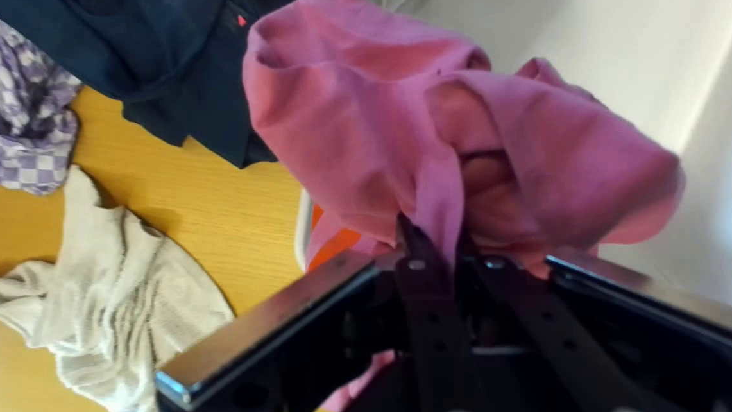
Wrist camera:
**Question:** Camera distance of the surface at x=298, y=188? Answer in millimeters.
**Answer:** 457 mm

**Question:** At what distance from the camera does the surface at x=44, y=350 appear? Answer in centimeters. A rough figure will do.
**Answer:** 58 cm

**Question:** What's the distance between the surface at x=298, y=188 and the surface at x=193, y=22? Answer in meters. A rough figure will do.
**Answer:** 0.18 m

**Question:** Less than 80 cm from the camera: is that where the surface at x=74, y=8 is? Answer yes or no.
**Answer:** yes

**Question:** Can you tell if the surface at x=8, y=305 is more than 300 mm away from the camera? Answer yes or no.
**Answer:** yes

